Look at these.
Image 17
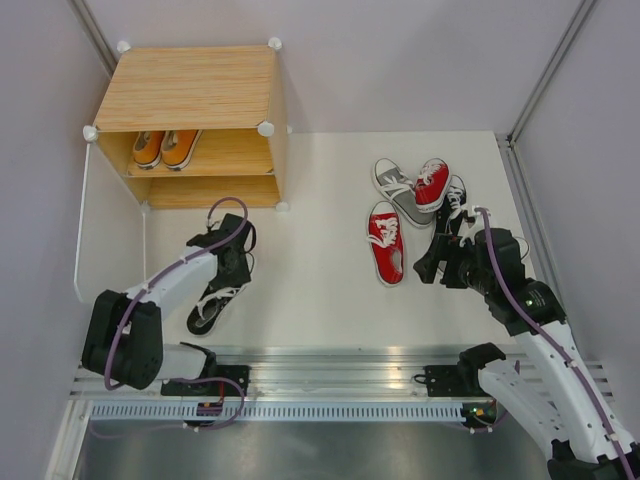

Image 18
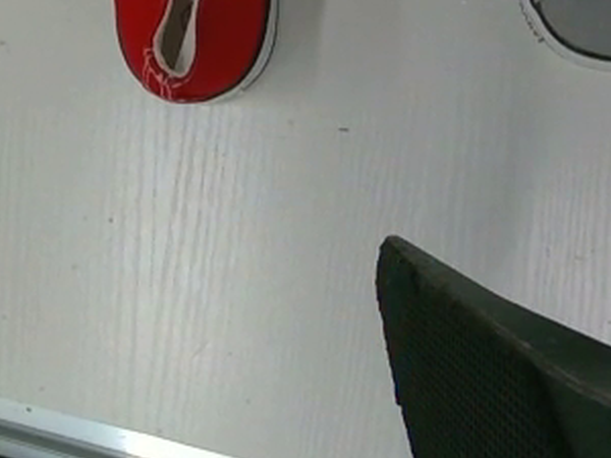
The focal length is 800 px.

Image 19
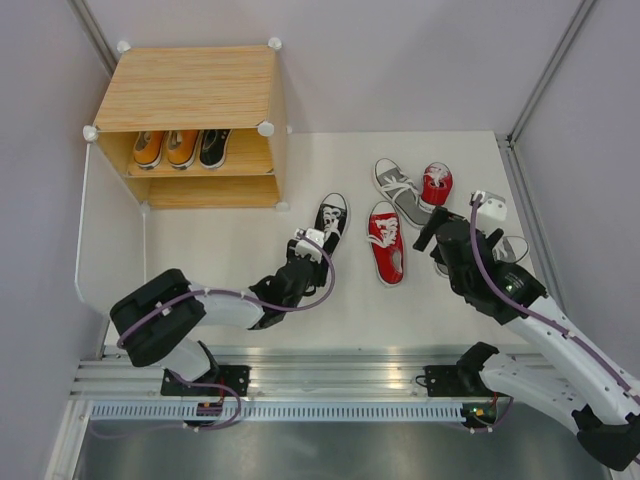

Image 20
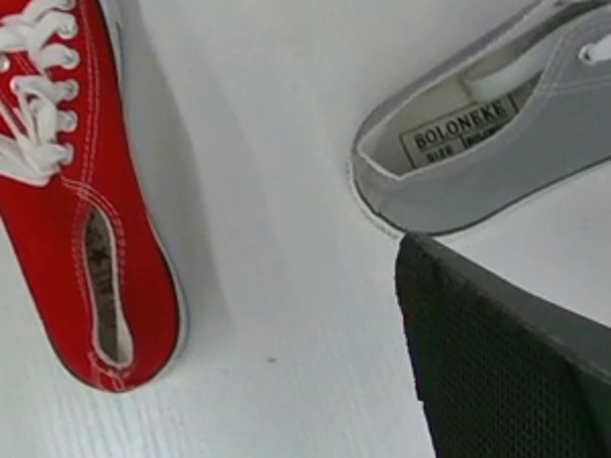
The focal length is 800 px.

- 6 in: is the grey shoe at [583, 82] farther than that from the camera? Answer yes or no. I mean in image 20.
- yes
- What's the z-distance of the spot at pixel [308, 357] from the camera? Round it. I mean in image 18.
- 13 in.
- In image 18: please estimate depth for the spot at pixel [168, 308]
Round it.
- Close to 14 in.
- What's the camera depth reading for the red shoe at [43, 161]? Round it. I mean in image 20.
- I'd estimate 13 in.
